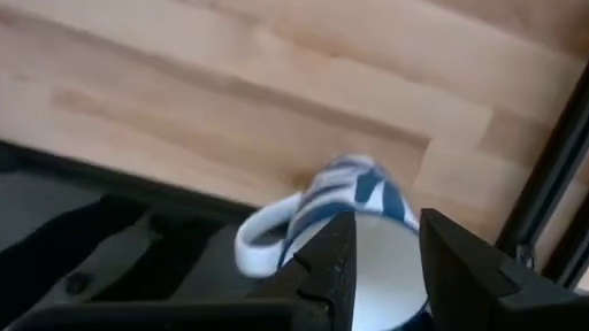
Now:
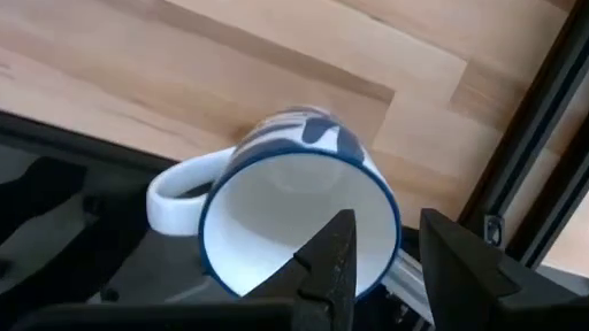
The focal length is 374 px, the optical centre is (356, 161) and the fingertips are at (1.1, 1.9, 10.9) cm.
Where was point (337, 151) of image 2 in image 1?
[383, 210]
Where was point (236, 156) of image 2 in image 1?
[304, 212]
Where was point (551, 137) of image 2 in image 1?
[579, 169]
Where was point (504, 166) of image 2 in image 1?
[534, 198]
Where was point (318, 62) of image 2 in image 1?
[364, 118]
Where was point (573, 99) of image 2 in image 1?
out of view
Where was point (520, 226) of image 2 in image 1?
[553, 255]
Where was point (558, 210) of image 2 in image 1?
out of view
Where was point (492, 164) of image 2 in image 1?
[523, 197]
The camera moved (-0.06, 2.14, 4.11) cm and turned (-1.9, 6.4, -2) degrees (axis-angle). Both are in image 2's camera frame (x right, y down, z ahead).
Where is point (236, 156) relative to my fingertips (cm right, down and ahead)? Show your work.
Same point in image 1: (304, 212)
Lens distortion: small
Corrected for the turn = (304, 212) rotated by (1.9, -6.4, 2) degrees = (259, 198)
Parallax in y = 198 - 156 = 42 px
Pixels from centre = 198 - 161 = 37 px
Depth = (focal length · move down - pixels from centre · move ahead) / parallax = (374 · 2.14 - 37 · 4.11) / 42 = (800.36 - 152.07) / 42 = 648.29 / 42 = 15.4 cm
Right of the camera = (x - centre x) · depth / focal length = (236 - 356) · 15.4 / 374 = -4.9 cm
Down from the camera = (y - centre y) · depth / focal length = (156 - 161) · 15.4 / 374 = -0.2 cm
Offset = (right, down, depth) - fingertips = (-4.9, -0.2, 15.4) - (1.1, 1.9, 10.9) = (-6.0, -2.1, 4.5) cm
Would closing now pinch that exact spot? no
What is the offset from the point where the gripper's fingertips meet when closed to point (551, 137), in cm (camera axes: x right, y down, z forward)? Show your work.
Same point in image 1: (579, 169)
Lens distortion: small
Corrected for the turn = (579, 169) rotated by (1.9, -6.4, 2) degrees = (525, 163)
Parallax in x = 525 - 551 = -26 px
Pixels from centre = 525 - 356 = 169 px
Depth = (focal length · move right - pixels from centre · move ahead) / parallax = (374 · (-0.06) - 169 · 4.11) / (-26) = (-22.44 - 694.59) / (-26) = -717.03 / (-26) = 27.6 cm
Right of the camera = (x - centre x) · depth / focal length = (551 - 356) · 27.6 / 374 = 14.4 cm
Down from the camera = (y - centre y) · depth / focal length = (137 - 161) · 27.6 / 374 = -1.8 cm
Offset = (right, down, depth) - fingertips = (14.4, -1.8, 27.6) - (1.1, 1.9, 10.9) = (13.3, -3.7, 16.7) cm
Would closing now pinch that exact spot? no
